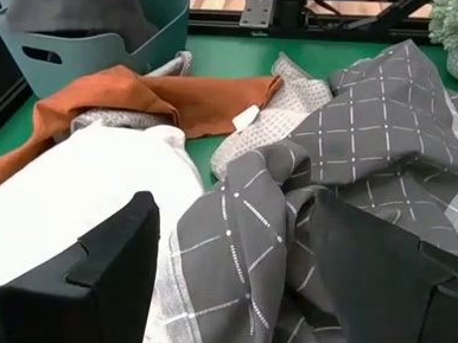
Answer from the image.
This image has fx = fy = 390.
Measured against the claw, the white towel located at (70, 194) lies left.
Moving straight along its axis, the tool tip reaches the level of the white towel located at (70, 194) after 16.1 centimeters.
